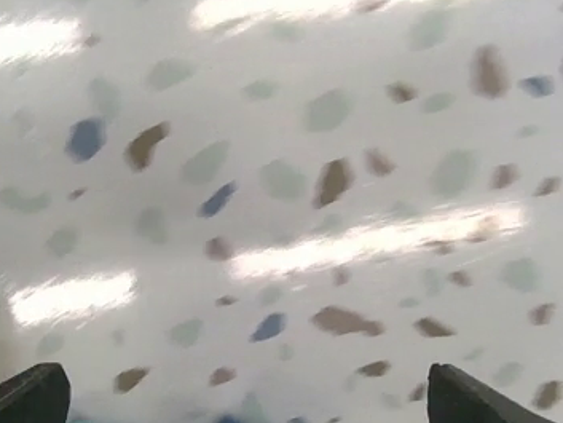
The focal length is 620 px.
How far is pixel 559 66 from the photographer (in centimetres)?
25.2

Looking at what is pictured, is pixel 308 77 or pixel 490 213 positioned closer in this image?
pixel 308 77

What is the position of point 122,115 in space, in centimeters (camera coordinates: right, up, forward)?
(-5.9, 3.5, 23.2)

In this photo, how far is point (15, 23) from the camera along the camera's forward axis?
8.71 inches

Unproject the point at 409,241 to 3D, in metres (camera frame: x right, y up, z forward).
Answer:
(0.053, -0.013, 0.258)

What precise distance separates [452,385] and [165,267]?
0.479ft

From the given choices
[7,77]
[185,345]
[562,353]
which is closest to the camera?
[7,77]

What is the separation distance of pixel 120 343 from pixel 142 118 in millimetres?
91

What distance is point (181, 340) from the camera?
0.253m

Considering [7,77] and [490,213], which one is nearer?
[7,77]

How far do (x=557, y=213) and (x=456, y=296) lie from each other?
55 mm

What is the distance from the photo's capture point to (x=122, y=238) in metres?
0.241

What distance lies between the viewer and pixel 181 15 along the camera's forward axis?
0.750 ft

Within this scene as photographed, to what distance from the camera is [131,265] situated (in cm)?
24.4

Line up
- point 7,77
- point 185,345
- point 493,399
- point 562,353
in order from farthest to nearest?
point 562,353 → point 185,345 → point 7,77 → point 493,399

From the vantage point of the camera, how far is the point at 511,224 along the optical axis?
0.862ft

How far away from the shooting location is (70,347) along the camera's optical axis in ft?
0.811

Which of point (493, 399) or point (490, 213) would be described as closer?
point (493, 399)

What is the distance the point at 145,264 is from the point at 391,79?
0.119 m

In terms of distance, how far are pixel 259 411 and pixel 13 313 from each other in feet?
0.358

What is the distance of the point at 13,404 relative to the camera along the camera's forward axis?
0.371 ft

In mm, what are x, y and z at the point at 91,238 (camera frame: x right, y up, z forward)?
(-73, -11, 240)

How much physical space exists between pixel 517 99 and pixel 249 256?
0.124 meters
